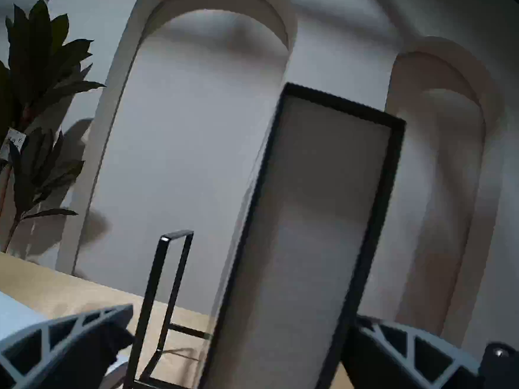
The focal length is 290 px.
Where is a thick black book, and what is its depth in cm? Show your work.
Position in the image: (303, 249)
Edge pixels: (219, 296), (346, 332)
Size in pixels = √((346 - 219)² + (332 - 296)²) = 132 px
Real size ≈ 4.5 cm
Distance = focal length · real size / size in pixels = 290 · 4.5 / 132 = 9.9 cm
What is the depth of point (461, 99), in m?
1.47
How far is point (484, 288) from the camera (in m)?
1.31
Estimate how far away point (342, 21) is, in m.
1.26
